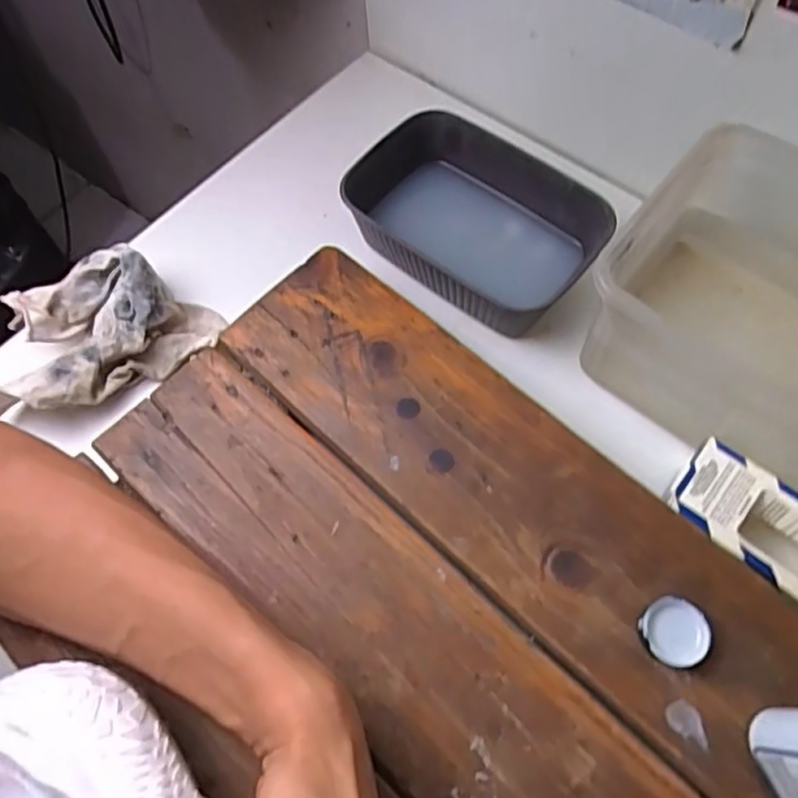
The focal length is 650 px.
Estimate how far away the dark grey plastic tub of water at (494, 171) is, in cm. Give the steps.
Opposite edges: (370, 148), (573, 284)
Physical span ≈ 16.9 cm
Apparent span = √((573 - 370)² + (284 - 148)²) = 244 px
Distance = focal length × physical span / apparent span = 650 × 16.9 / 244 = 45.0 cm
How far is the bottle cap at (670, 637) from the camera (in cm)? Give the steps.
Opposite edges: (638, 631), (712, 631)
Physical span ≈ 3.5 cm
Apparent span = 712 - 638 = 74 px
Distance = focal length × physical span / apparent span = 650 × 3.5 / 74 = 30.7 cm
